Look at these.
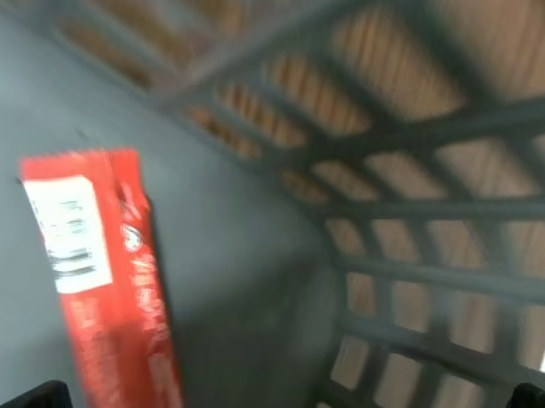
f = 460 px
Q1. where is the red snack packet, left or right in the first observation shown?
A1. Left.

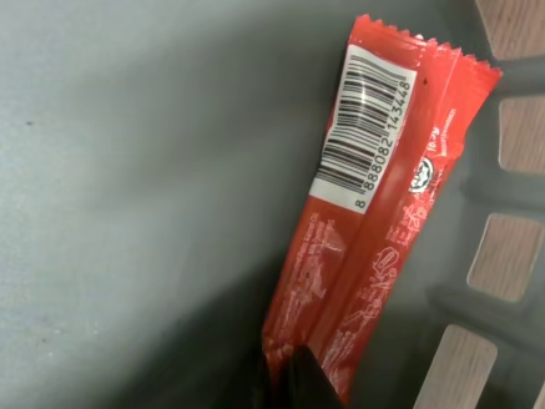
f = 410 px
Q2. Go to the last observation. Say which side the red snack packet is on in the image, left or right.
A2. Right.

